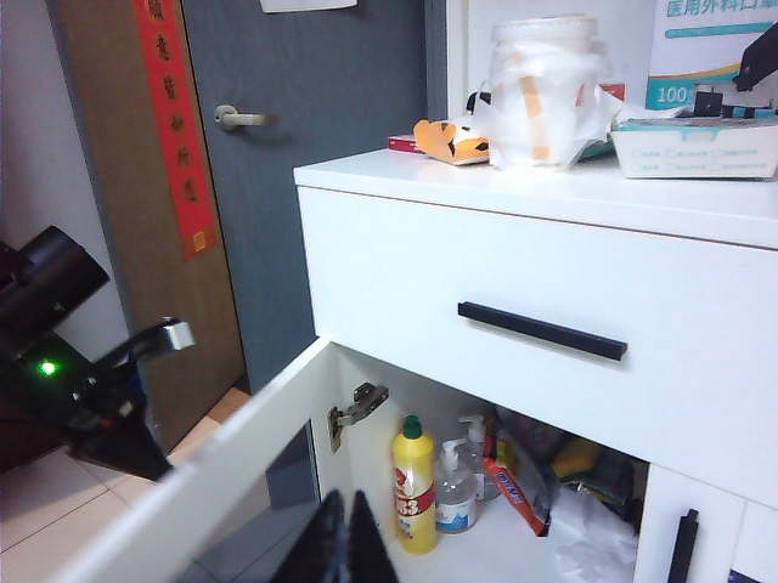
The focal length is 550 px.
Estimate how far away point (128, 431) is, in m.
0.444
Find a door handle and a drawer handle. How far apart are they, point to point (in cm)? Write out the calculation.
Door handle: pixel (227, 118), depth ~ 121.4 cm
Drawer handle: pixel (581, 340), depth ~ 43.4 cm
Gap across the image ~ 66.0 cm
Depth gap = 121.4 - 43.4 = 78.0 cm
Distance = sqrt(gap across the image**2 + depth gap**2) = sqrt(66.0**2 + 78.0**2) = 102.2 cm
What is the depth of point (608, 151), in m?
0.545
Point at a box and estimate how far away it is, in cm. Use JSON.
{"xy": [693, 146], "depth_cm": 42.6}
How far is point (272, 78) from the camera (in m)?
1.174
